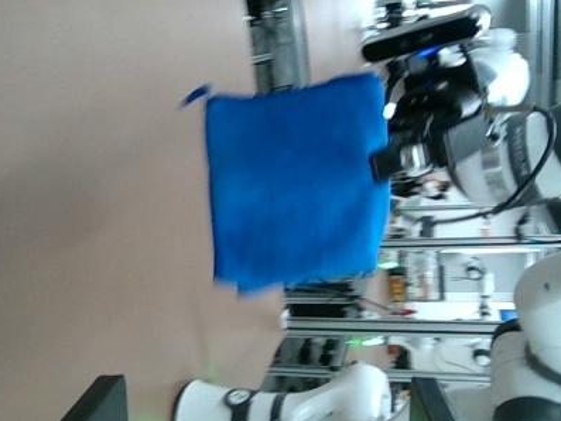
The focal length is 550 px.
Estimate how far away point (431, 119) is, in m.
0.448
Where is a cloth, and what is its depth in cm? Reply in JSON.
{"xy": [300, 208], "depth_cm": 45.4}
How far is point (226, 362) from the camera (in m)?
1.273
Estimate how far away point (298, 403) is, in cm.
105.7
